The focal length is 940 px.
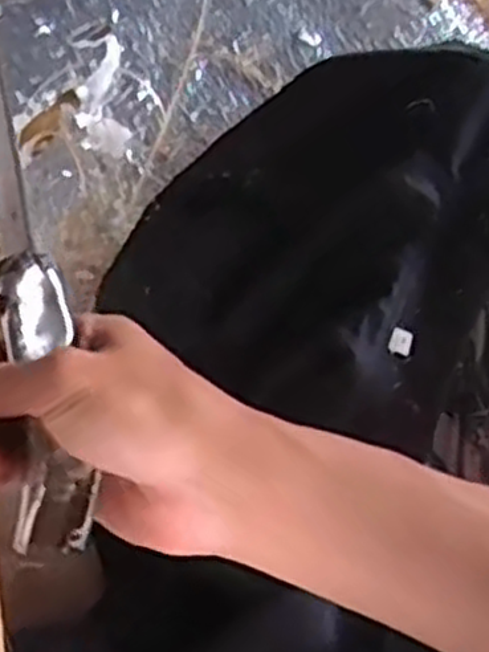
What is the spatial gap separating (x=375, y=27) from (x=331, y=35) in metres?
0.034

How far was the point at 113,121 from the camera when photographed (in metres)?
0.683

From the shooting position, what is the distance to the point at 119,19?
27.92 inches

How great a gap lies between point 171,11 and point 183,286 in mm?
247

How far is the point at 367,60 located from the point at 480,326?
0.191m

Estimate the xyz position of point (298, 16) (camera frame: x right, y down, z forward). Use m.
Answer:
(0.041, -0.234, 0.716)

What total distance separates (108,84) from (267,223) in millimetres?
198

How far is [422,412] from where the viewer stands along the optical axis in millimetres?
513

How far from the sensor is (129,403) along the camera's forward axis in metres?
0.347

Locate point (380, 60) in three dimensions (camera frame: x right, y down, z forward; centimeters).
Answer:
(8.4, -16.4, 58.6)

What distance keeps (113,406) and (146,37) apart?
1.435ft

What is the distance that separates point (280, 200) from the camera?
22.87 inches

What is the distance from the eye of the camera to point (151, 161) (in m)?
0.683

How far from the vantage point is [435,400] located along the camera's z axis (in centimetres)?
53.0

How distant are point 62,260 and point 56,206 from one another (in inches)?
1.62

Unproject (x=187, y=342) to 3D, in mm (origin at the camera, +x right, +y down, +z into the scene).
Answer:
(-35, 10, 568)

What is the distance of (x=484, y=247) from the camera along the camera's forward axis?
519 mm

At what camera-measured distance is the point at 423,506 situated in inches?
13.65
